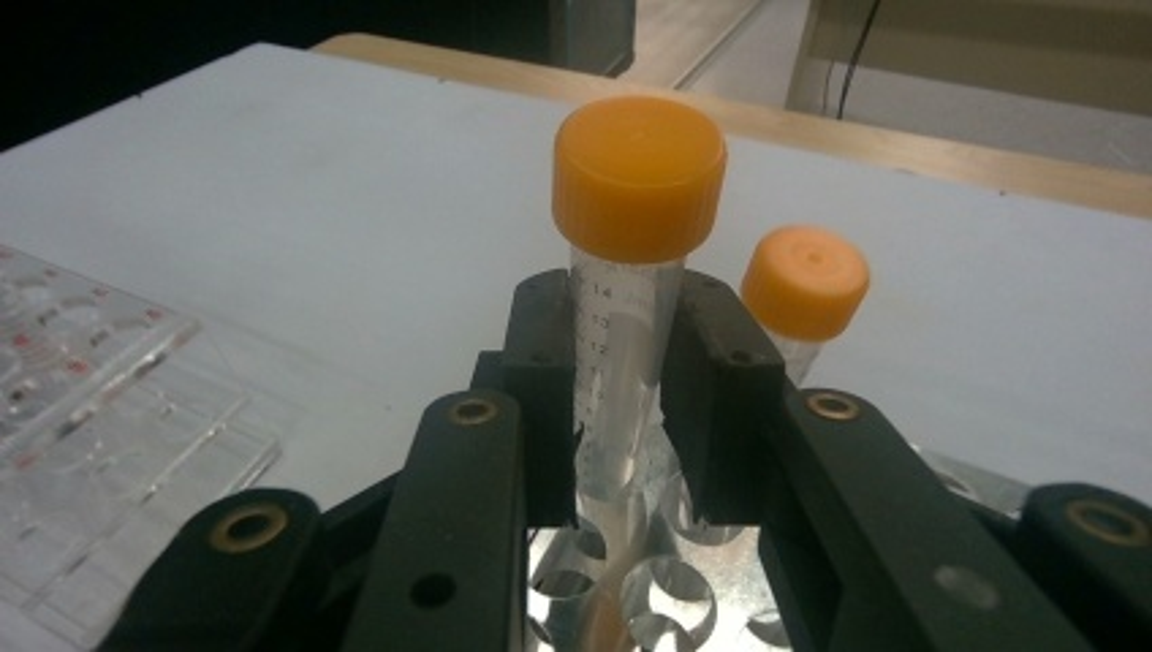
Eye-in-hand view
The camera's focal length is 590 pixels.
(1) Point to the well plate, then give the depth in centimeters. Answer 'N/A' if you can't see it.
Solution: (93, 395), 15.6 cm
(2) How wide is the orange cap at (639, 175) where the fingers would close on it? Tell me briefly. Answer 'N/A' if you can't see it.
Solution: 1.7 cm or so.
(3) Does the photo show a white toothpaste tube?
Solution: No
